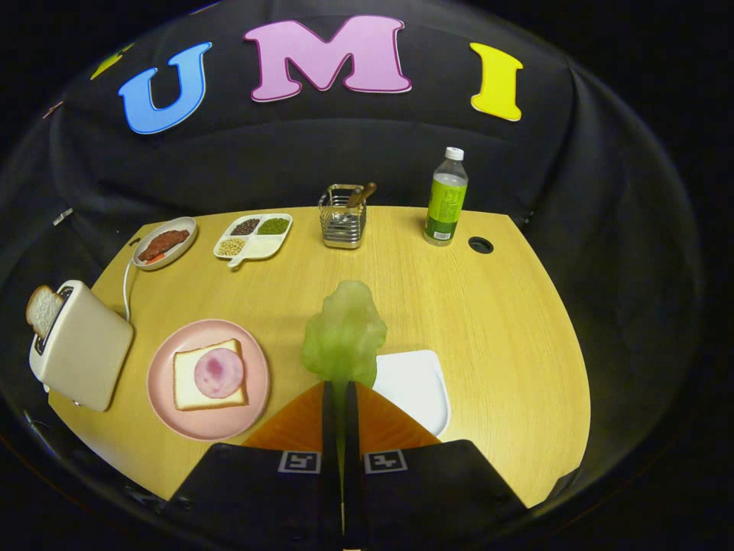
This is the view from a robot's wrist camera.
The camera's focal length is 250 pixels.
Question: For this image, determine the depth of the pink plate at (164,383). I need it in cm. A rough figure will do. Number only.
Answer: 23

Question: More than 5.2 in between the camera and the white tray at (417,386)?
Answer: Yes

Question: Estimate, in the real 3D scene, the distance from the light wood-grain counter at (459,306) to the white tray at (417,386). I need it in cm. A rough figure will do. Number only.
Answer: 16

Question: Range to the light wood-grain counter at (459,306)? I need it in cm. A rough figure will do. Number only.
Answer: 37

